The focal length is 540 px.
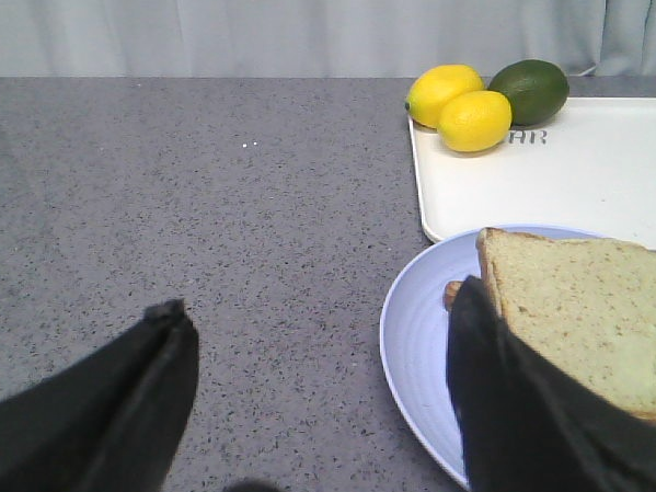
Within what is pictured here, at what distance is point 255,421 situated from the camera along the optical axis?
0.317 m

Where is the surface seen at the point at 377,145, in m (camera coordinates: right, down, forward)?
(0.052, -0.106, 0.561)

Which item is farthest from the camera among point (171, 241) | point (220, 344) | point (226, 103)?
point (226, 103)

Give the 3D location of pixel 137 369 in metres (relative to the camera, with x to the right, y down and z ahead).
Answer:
(-0.029, 0.019, 0.085)

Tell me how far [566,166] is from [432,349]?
0.271 meters

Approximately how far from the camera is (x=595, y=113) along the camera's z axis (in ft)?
1.938

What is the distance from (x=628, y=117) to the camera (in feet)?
1.910

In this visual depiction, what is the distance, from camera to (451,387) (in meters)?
0.115

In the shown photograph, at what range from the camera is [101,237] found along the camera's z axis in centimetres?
45.4

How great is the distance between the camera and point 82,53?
69.9 centimetres

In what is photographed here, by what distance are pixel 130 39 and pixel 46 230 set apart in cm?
33.4

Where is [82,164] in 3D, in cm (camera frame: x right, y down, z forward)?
(-24.7, -8.2, 54.5)

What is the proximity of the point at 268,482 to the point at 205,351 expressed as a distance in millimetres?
100

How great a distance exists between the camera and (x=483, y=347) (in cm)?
9.9

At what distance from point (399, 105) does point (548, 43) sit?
8.40 inches

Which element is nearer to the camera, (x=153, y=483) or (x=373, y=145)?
(x=153, y=483)

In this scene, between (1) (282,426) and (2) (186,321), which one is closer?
(2) (186,321)

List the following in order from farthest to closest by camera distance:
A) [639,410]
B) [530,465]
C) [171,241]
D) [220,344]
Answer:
[171,241]
[220,344]
[639,410]
[530,465]

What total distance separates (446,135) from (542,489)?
1.535 feet

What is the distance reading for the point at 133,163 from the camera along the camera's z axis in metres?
0.544

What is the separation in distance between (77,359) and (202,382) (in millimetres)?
87

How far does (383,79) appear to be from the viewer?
693 millimetres
